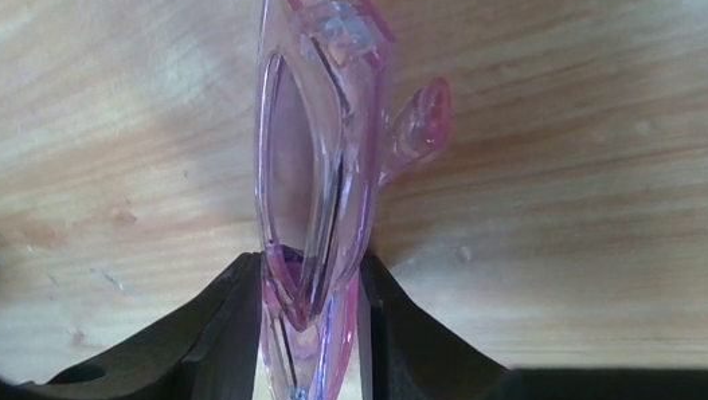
Work out how far the point at (359,387) is from the camera's viewpoint. A rough figure will do. Write numbers in words.
=> Eight inches
is the point at (243,376) behind the point at (301,163) depth-wise
=> No
Say the depth of the point at (468,193). A rough figure will do. Write numbers in words.
=> Five inches
From where this photo was taken, how far away is the point at (368,242)? A rough figure will do. Write numbers in words.
=> Six inches
What's the z-distance of the point at (449,134) from the camera? A rough figure will do. Write numbers in words.
=> Five inches
Please tell me the depth of the point at (128,129) as seen from the camera. A rough figure will do. Write numbers in words.
=> Six inches
